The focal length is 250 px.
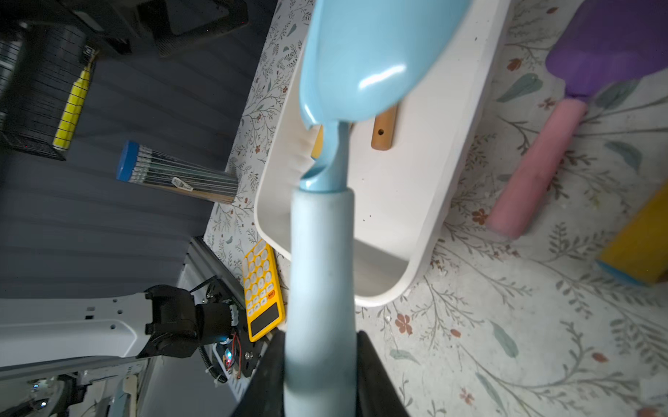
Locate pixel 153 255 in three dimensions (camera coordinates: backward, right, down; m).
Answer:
(-0.596, -0.452, 0.110)

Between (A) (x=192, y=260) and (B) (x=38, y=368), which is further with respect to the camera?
(A) (x=192, y=260)

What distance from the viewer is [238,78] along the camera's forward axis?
2.020 feet

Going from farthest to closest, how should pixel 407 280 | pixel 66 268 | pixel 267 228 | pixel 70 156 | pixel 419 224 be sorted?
pixel 66 268 → pixel 70 156 → pixel 267 228 → pixel 419 224 → pixel 407 280

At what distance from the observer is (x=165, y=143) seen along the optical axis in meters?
0.544

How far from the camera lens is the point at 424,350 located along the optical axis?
23.8 cm

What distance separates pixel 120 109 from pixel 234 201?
27.9 centimetres

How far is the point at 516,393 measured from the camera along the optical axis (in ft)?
0.630

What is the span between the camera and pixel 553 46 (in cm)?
22.0

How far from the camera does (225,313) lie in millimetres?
418

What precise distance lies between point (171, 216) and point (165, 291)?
0.303 meters

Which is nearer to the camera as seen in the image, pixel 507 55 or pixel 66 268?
pixel 507 55

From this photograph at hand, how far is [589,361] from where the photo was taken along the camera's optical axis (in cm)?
17.4

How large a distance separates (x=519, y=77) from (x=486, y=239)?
14.1 cm

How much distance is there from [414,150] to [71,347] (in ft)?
1.424

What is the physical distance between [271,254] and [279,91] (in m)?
0.306

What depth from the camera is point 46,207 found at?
0.438 metres

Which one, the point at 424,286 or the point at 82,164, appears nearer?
the point at 424,286

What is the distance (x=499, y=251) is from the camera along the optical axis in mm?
216

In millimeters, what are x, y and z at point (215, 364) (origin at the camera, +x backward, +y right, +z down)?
(-443, -219, 268)

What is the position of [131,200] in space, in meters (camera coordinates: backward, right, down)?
(-0.528, -0.454, -0.017)

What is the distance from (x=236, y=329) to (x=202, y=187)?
10.17 inches

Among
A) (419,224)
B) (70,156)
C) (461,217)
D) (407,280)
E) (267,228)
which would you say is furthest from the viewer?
(70,156)
